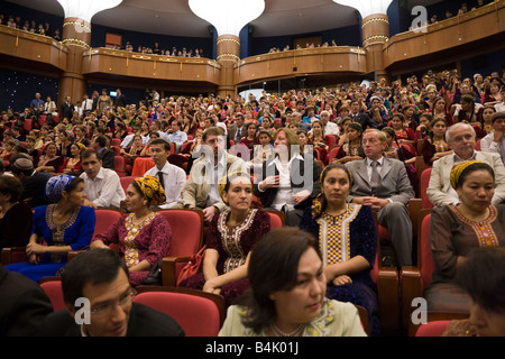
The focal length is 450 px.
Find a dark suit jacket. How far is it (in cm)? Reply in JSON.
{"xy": [135, 323], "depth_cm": 151.2}
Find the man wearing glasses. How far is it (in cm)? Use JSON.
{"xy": [103, 302], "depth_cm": 146.3}
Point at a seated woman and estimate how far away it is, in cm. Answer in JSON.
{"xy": [345, 242], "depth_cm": 232.9}
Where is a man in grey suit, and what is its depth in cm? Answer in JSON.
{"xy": [384, 192], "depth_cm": 311.8}
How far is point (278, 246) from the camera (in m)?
1.472
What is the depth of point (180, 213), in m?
2.964
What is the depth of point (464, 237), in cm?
215.5
